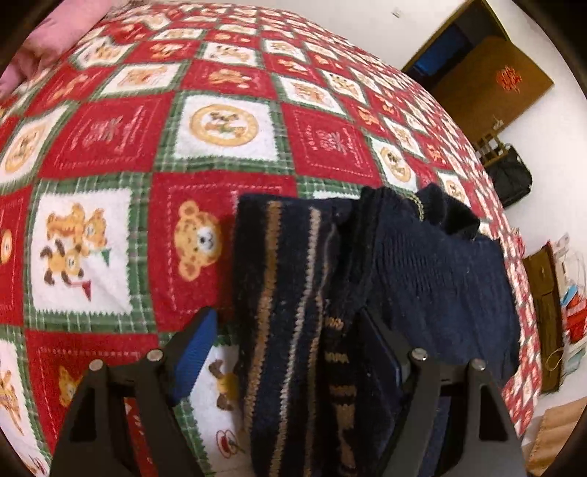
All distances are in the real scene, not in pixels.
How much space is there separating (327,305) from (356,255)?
32 mm

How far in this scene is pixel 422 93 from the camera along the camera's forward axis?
0.69 metres

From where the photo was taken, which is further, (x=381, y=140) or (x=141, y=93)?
(x=381, y=140)

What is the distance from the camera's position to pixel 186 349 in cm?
7.3

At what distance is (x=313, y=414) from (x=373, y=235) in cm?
10.4

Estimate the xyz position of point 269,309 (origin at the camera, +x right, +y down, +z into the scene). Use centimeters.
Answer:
(-0.7, 2.5, 9.1)

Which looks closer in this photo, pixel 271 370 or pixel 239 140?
pixel 271 370

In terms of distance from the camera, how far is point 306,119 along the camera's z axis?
18.3 cm

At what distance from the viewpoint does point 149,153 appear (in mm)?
115

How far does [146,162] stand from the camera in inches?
4.45

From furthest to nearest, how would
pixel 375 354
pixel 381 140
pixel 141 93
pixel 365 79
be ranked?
pixel 365 79 > pixel 381 140 > pixel 141 93 > pixel 375 354

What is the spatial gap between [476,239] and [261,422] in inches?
14.04

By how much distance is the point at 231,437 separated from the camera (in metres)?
0.08

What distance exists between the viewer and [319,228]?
0.321ft

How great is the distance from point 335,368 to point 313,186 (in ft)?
0.38

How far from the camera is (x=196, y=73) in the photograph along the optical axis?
0.533ft

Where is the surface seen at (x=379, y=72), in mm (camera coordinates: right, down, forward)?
(293, -560, 498)

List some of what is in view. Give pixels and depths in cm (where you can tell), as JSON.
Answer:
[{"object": "dark wooden door", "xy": [491, 77]}, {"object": "black bag", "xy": [510, 176]}, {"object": "navy knit sweater", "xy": [433, 271], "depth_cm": 14.9}, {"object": "red teddy-bear bedspread", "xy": [227, 124], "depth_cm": 14.3}]
